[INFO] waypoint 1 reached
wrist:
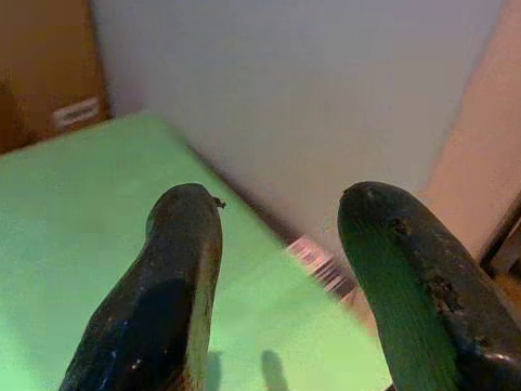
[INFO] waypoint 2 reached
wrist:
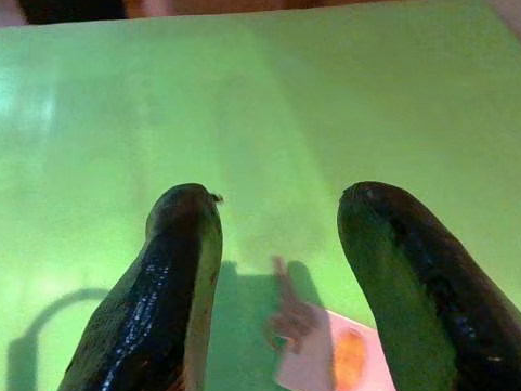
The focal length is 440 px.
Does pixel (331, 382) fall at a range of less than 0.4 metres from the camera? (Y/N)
Y
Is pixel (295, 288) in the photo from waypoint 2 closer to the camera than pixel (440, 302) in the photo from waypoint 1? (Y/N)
N
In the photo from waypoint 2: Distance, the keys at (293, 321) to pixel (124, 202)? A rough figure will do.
About 0.13 metres
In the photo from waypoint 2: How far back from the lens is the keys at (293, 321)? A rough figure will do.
About 0.24 metres
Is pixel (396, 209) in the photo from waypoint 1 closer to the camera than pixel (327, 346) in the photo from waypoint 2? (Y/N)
Y
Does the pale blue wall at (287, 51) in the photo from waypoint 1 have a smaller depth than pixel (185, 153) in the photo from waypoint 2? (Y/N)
N
